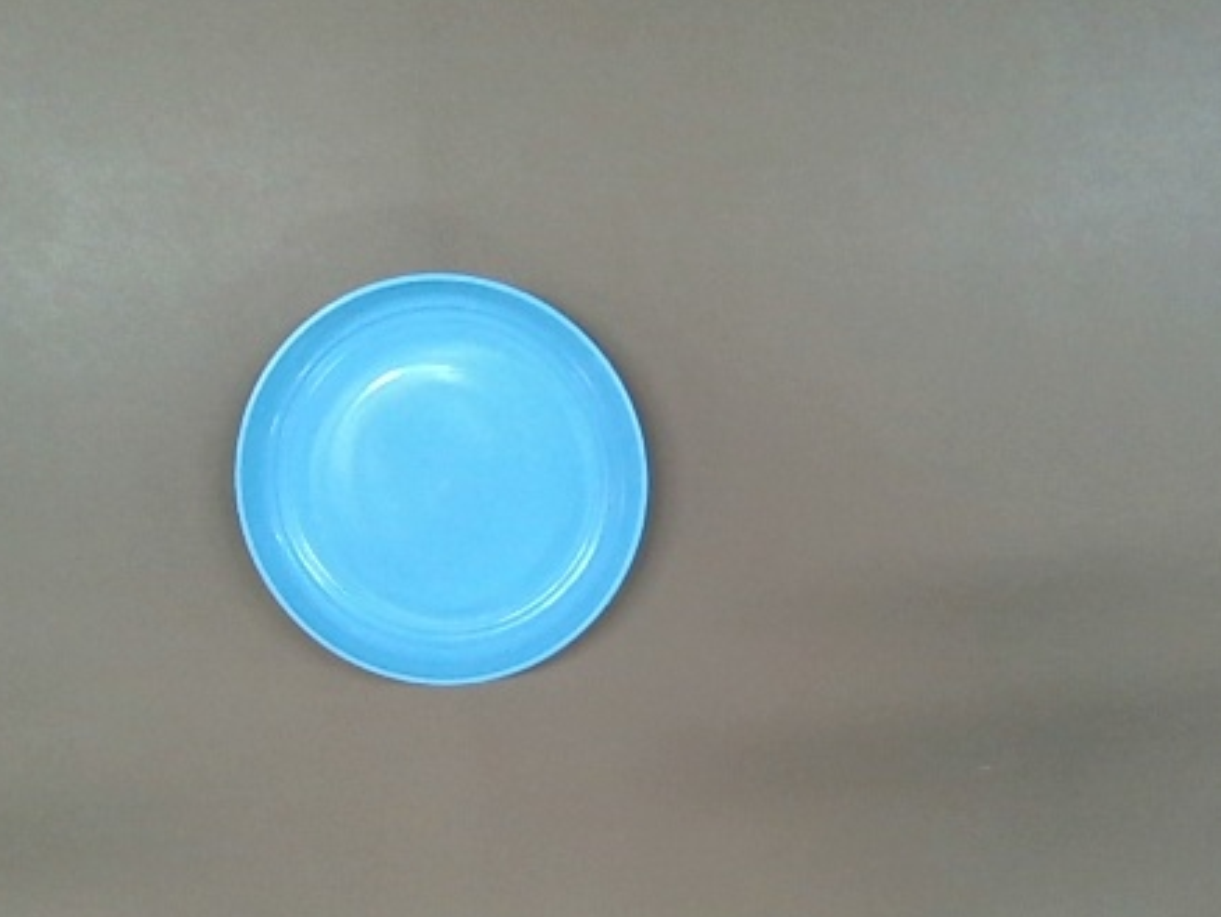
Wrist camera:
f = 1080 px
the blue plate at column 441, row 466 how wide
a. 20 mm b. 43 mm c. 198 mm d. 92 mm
c.
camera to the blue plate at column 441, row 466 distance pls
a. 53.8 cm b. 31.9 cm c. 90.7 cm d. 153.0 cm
a.
